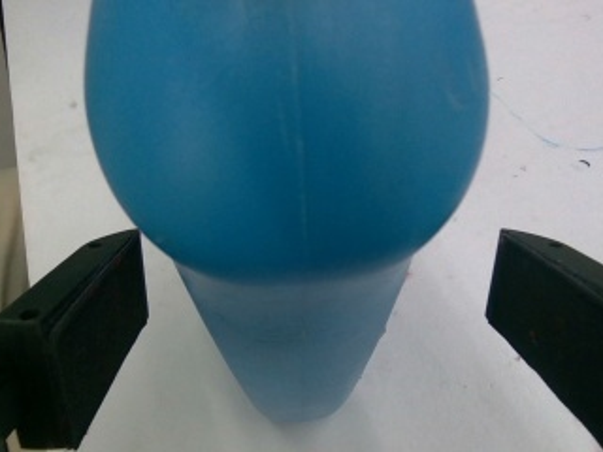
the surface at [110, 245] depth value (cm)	8.6
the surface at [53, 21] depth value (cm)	31.4
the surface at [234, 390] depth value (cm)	18.2
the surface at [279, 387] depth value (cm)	10.2
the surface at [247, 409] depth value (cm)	17.8
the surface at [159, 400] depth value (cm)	17.9
